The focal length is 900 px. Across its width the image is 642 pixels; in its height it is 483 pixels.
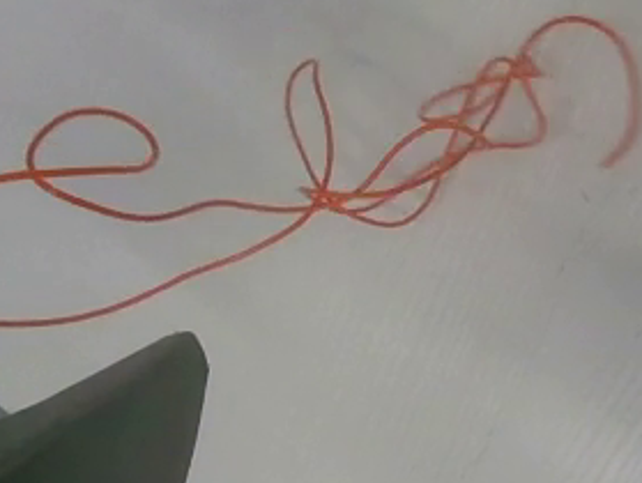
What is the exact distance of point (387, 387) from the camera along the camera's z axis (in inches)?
13.37

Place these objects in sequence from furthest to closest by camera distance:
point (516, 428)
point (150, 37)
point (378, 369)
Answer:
point (150, 37) → point (378, 369) → point (516, 428)

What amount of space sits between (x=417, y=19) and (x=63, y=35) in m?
0.179

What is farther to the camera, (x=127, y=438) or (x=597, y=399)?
(x=597, y=399)

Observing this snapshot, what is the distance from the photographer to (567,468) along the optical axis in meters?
0.301

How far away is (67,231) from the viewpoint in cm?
42.9

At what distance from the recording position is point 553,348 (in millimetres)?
302

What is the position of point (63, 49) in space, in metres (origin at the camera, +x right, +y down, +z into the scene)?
(-0.113, -0.086, 0.426)

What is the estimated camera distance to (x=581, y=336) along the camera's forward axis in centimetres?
29.6

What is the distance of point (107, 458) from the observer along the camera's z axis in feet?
0.383

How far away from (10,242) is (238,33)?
0.530 ft

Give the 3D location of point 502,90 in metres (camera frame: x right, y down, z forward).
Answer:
(0.064, -0.053, 0.310)

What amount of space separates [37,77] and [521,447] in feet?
0.907

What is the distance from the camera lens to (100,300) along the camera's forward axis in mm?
420

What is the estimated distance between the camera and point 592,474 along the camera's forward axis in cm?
29.6

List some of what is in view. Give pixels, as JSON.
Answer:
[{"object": "cables", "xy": [410, 159]}]

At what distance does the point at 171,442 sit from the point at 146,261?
268 mm

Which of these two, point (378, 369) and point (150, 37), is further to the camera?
point (150, 37)
